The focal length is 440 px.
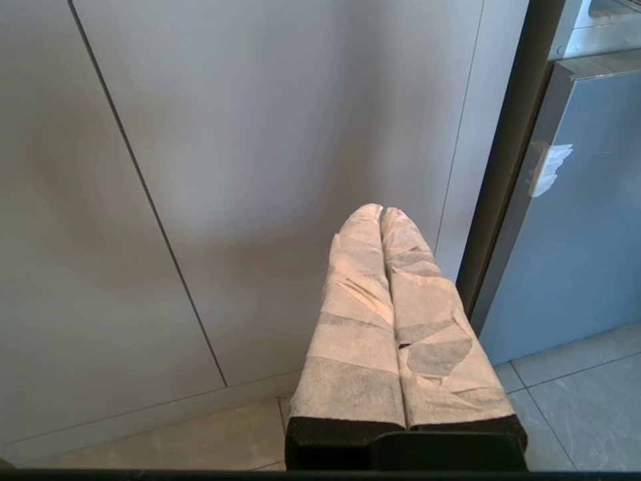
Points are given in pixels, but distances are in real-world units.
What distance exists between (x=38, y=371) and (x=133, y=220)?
0.37 metres

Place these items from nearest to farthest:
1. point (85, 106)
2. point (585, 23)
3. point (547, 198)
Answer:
1. point (85, 106)
2. point (585, 23)
3. point (547, 198)

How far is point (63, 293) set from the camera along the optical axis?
0.67 metres

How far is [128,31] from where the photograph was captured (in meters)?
0.46

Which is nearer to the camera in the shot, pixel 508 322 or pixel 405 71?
pixel 405 71

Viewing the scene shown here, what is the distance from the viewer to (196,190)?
0.61m

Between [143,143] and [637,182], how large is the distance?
2.577 ft

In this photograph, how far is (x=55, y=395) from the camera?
2.708ft

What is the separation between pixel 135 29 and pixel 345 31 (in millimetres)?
227

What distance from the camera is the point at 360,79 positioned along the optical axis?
0.56 m

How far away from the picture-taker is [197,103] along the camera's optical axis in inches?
20.85

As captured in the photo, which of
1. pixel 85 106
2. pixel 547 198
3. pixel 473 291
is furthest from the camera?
pixel 473 291

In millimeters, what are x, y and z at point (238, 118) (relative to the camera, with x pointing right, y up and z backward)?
(-103, 152, -555)

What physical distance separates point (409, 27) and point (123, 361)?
726mm

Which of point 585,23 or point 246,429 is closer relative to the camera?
point 585,23

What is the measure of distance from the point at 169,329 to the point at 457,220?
0.56 metres

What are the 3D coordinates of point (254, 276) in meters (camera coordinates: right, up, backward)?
(-0.114, -0.060, -0.759)

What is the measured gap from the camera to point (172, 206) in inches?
24.29

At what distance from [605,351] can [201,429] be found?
104.6 centimetres

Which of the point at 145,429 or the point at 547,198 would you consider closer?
the point at 547,198

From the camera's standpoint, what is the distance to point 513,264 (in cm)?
80.4

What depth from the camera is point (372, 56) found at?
0.55m

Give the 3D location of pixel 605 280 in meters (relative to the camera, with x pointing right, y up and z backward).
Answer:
(0.633, -0.089, -0.950)
